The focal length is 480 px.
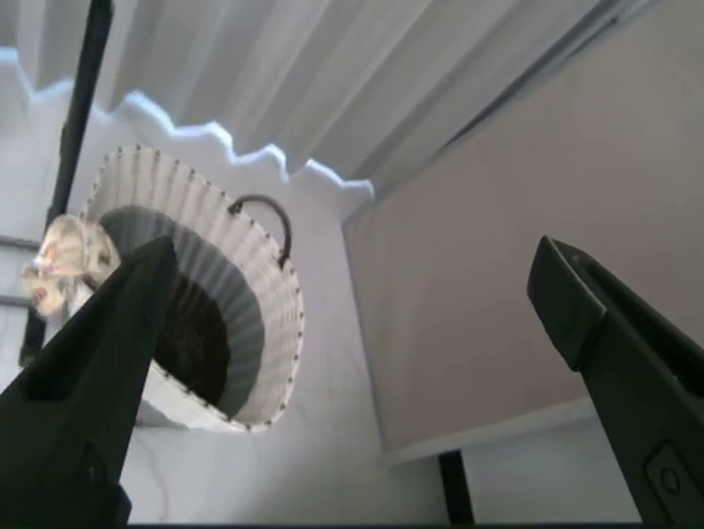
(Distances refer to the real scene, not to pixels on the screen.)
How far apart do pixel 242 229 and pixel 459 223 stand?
2.264 ft

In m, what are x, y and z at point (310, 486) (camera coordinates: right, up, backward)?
(-0.107, -0.566, -1.212)

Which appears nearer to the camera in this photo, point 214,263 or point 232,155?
point 214,263

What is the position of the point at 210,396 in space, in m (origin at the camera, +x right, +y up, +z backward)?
(-0.312, -0.290, -1.031)

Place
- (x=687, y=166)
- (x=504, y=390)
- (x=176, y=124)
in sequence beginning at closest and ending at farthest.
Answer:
(x=687, y=166)
(x=504, y=390)
(x=176, y=124)

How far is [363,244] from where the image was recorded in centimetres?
162.7

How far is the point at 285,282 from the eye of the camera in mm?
878

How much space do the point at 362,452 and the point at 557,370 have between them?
0.578 meters

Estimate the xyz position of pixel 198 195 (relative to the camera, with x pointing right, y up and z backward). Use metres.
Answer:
(-0.289, 0.129, -0.880)

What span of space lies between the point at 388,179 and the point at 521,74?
0.560 m

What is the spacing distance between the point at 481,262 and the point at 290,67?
73.4 centimetres

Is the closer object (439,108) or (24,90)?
(24,90)

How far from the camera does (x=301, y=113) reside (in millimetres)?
1472

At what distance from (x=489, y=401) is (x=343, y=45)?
99.1 centimetres

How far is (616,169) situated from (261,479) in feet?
3.541

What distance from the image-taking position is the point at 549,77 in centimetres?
124.4

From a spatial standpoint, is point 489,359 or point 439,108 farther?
point 439,108

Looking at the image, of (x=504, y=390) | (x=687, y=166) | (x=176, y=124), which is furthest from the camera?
(x=176, y=124)

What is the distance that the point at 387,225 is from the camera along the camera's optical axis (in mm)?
1566

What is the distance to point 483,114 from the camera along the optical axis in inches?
62.27

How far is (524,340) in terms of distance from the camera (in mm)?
1158

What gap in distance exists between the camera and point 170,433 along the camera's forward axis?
3.465 ft

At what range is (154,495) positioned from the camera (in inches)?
38.73
